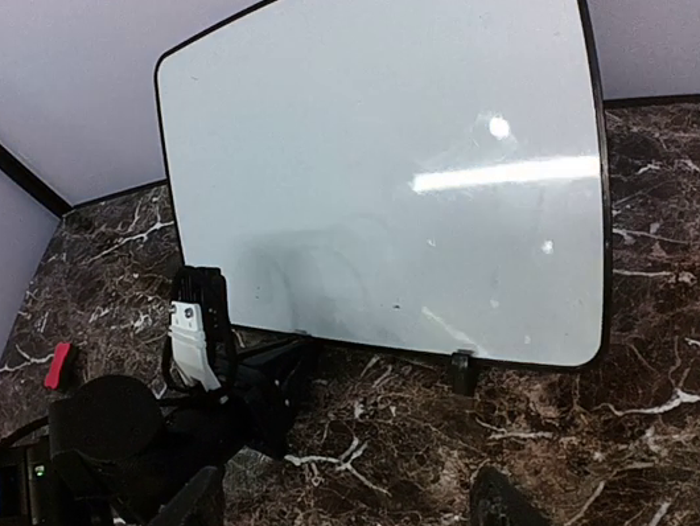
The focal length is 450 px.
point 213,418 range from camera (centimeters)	29.0
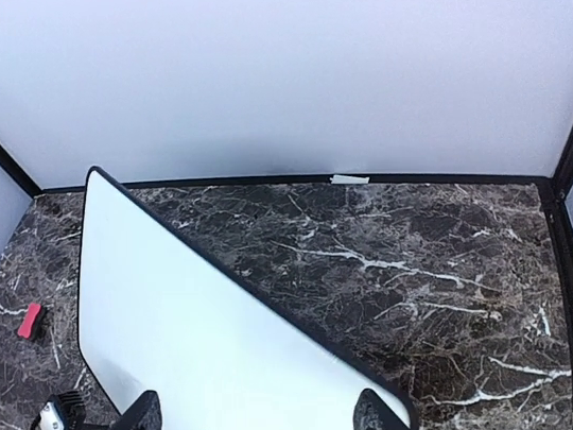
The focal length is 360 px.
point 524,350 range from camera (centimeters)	35.9
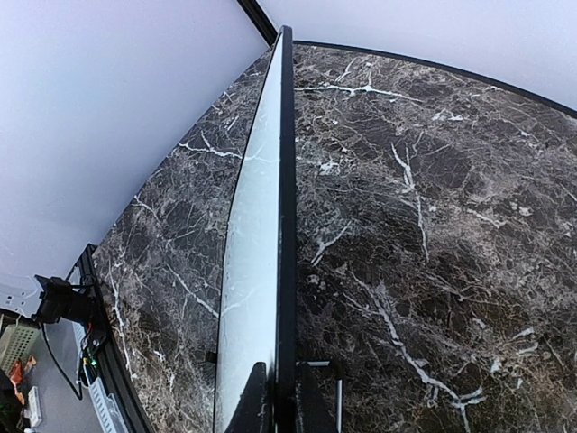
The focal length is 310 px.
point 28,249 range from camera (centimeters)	57.6
